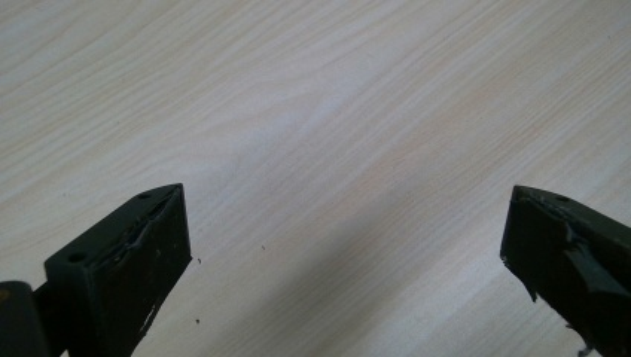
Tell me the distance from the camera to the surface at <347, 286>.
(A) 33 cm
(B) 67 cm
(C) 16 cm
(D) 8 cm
C
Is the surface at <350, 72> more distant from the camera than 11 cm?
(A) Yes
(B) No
A
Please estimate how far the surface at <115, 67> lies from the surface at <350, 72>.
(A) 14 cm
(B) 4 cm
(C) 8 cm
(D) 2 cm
A
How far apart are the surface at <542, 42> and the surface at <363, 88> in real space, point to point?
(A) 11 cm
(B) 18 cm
A
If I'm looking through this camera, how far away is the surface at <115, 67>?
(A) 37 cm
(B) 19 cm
B
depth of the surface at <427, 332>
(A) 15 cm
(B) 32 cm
A
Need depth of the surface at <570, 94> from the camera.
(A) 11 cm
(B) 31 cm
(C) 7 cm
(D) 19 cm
D
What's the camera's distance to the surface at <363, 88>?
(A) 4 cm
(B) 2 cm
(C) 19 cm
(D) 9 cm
C
